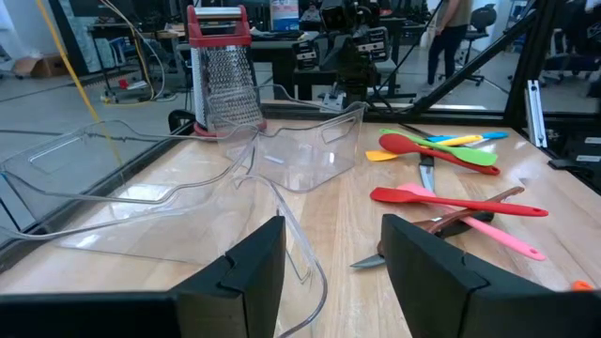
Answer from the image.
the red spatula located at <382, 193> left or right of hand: Right
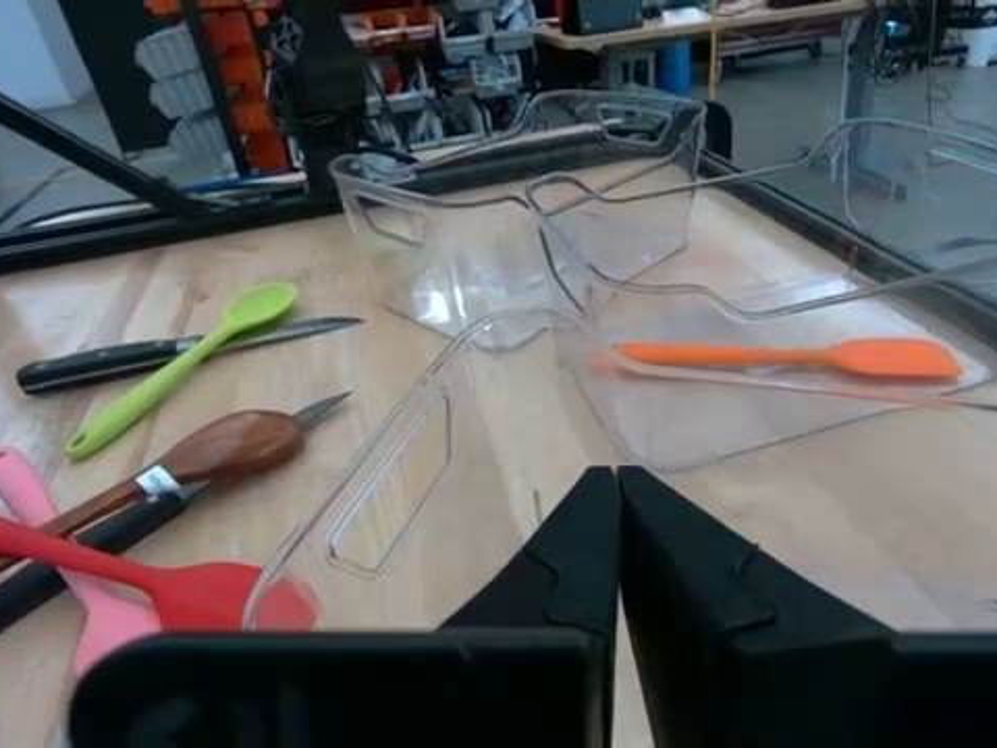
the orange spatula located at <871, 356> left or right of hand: Right
